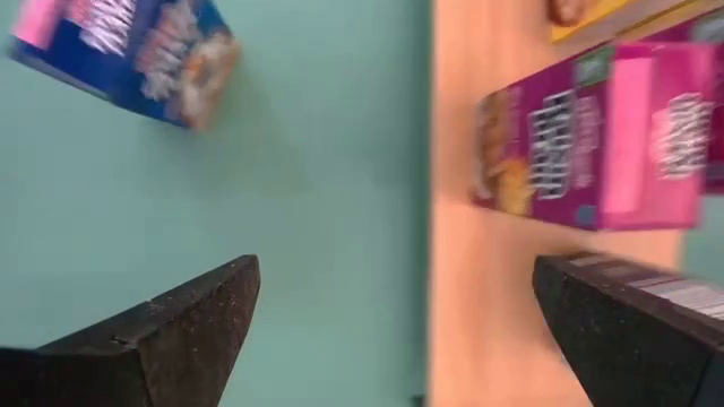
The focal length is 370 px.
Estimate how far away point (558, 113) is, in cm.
16.3
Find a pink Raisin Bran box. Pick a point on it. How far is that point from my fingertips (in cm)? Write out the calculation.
Where the fingertips would meet: at (399, 271), depth ≈ 11.0 cm
Pink Raisin Bran box: at (594, 129), depth ≈ 14.3 cm
Ahead = object depth - fingertip depth = 14.3 - 11.0 = 3.3 cm
Right of the fingertips ≈ 8.0 cm
Down from the fingertips ≈ -5.0 cm
Distance = √(ahead² + right² + down²) = √(3.3² + 8.0² + (-5.0)²) = 10.0 cm
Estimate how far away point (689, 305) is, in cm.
18.1
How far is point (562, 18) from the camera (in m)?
0.234
